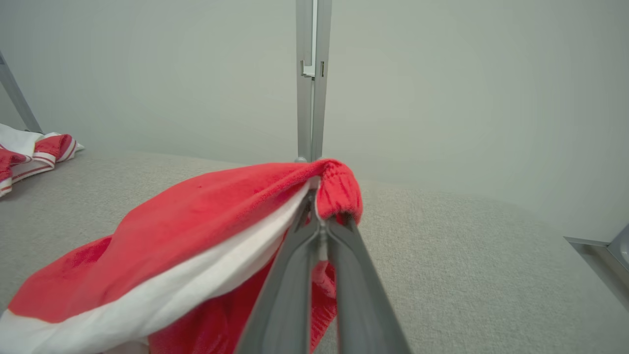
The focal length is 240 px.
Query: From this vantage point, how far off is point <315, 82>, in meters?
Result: Its depth is about 0.584 meters.
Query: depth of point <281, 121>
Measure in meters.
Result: About 0.641 meters.
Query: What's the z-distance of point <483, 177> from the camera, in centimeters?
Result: 63.0 centimeters or so.
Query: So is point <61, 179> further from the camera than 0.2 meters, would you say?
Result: Yes
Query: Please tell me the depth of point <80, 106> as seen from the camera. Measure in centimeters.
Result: Close to 71.4 centimeters.
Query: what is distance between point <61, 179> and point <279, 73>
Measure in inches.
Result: About 17.8 inches.
